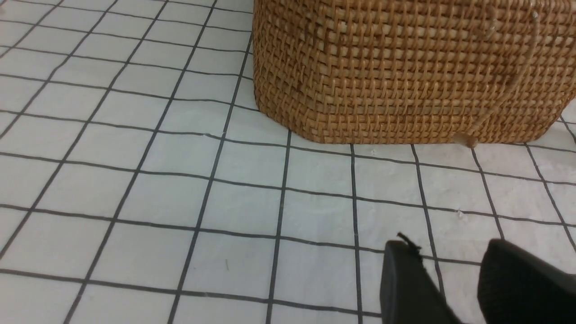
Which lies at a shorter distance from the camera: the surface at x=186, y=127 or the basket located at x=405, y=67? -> basket located at x=405, y=67
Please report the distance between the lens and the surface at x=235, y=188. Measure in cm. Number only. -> 26.5
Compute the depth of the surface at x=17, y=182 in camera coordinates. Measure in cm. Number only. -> 25.0
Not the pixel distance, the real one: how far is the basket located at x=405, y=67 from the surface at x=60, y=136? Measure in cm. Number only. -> 23.6
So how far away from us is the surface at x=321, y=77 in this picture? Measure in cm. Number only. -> 26.3
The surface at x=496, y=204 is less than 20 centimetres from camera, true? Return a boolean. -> false
